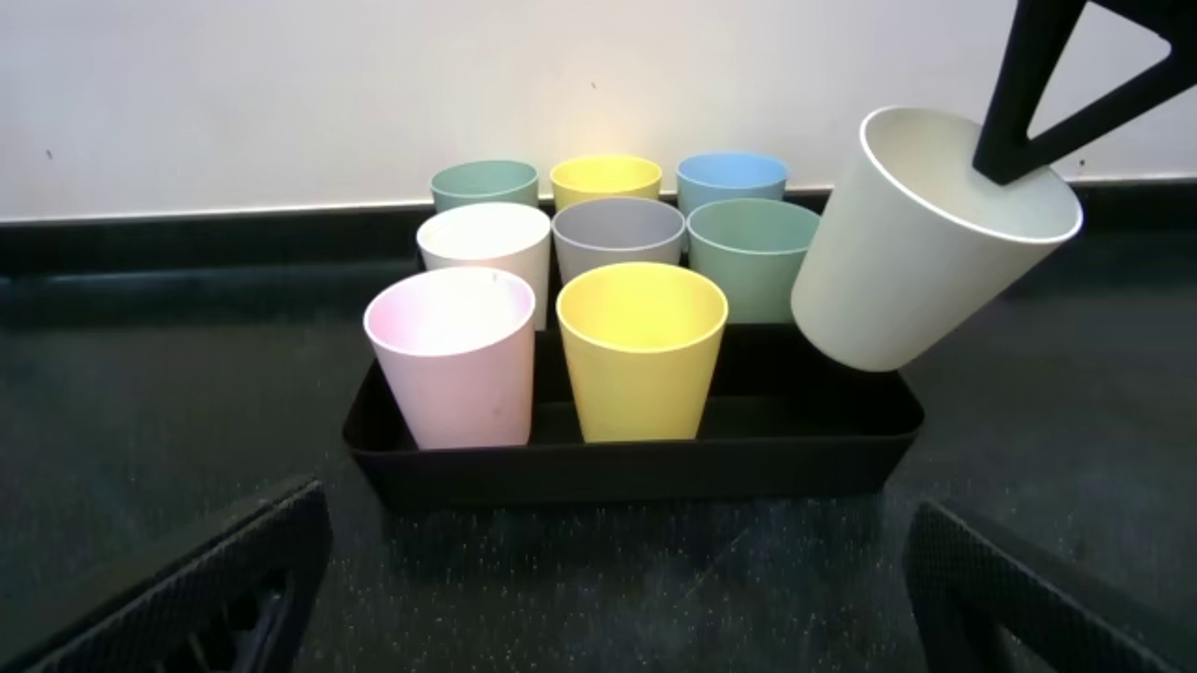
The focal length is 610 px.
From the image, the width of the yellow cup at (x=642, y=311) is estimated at 6.3 cm.
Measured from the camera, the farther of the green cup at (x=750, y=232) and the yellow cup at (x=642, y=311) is the green cup.
